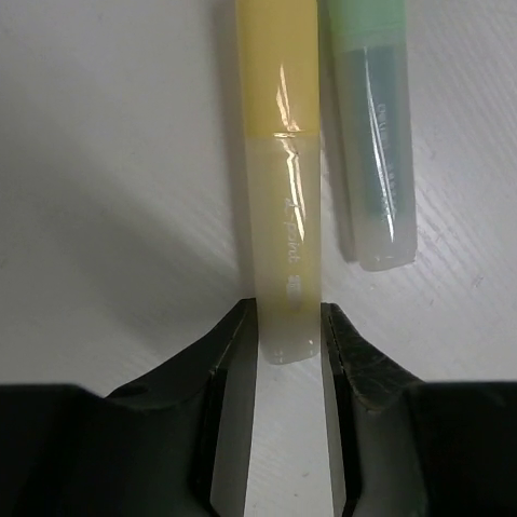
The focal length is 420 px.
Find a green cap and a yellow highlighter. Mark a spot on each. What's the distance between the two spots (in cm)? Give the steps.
Green cap: at (357, 17), depth: about 12.4 cm
Yellow highlighter: at (277, 28), depth: about 11.4 cm
Difference across the image: about 2.4 cm
Depth difference = 12.4 - 11.4 = 1.0 cm
Straight-line distance = sqrt(difference across the image^2 + depth difference^2) = sqrt(2.4^2 + 1.0^2) = 2.6 cm
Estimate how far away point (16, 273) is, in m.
0.13
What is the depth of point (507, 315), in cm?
18.8
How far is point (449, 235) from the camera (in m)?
0.17
